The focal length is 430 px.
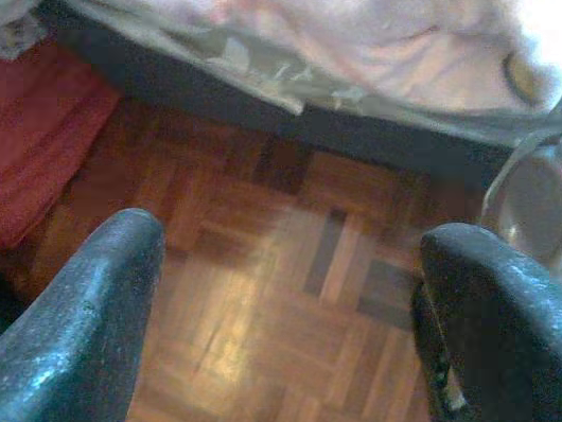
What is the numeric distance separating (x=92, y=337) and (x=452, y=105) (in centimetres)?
26.6

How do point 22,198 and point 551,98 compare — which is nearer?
point 551,98

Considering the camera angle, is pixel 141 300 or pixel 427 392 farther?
pixel 427 392

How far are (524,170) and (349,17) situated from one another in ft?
0.467

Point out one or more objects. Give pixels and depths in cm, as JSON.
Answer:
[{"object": "parquet floor", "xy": [271, 332], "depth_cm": 60.0}]

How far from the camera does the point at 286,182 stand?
638 mm

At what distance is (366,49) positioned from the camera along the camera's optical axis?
0.884 feet

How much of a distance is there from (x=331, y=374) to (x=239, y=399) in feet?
0.435

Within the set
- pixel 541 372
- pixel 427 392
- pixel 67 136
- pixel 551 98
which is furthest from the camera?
pixel 67 136

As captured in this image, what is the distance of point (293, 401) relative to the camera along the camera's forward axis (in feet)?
1.896

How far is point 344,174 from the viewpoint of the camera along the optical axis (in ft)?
2.056

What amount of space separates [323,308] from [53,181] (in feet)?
1.512

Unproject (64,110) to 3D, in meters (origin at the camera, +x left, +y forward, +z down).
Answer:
(0.326, 0.627, -0.150)

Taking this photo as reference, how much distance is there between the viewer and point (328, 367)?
0.581m

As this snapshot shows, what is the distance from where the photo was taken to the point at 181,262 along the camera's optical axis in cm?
64.4

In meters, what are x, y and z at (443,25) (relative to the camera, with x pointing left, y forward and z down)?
(-0.090, 0.241, -0.103)

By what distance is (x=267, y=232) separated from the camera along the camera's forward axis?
629 mm

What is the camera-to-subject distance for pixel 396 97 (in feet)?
0.966
